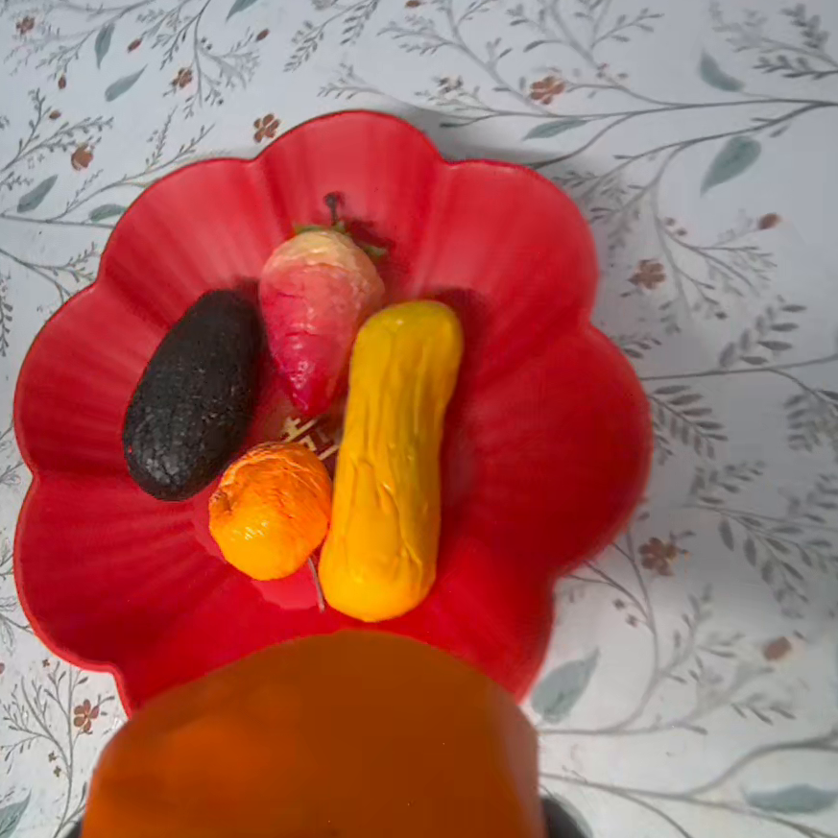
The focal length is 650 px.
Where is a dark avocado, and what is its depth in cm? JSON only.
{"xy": [191, 394], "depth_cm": 26.5}
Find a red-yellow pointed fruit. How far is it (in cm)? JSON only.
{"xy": [316, 317], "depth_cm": 26.0}
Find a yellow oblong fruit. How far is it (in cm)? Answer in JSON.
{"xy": [388, 461], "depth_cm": 23.8}
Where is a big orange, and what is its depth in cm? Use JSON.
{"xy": [316, 806], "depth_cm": 7.3}
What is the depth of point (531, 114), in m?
0.31
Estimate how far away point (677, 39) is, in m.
0.30
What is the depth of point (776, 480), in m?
0.24
